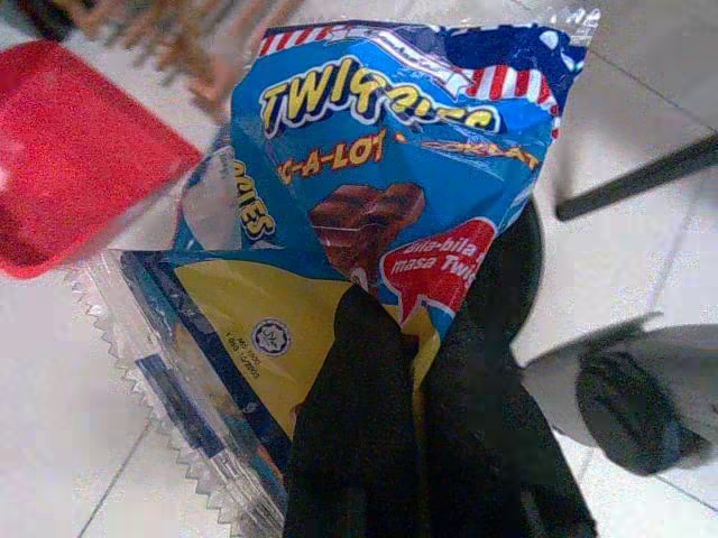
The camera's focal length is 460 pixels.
Where along the depth axis is the spot at pixel (84, 453), counting from the camera? Measure in millimeters.
=> 560
how far is it the spot at pixel (637, 519) to the spot at pixel (229, 168)
Measure in millimeters.
=> 793
What distance separates the spot at pixel (200, 299) from the camera? Measure in millimeters.
=> 104
How far off is the spot at pixel (200, 299) from the spot at pixel (223, 239)? Measure in millimeters.
=> 31
Please tell me the depth of the spot at pixel (223, 239) as seen from the camera. Measure in millimeters.
=> 130
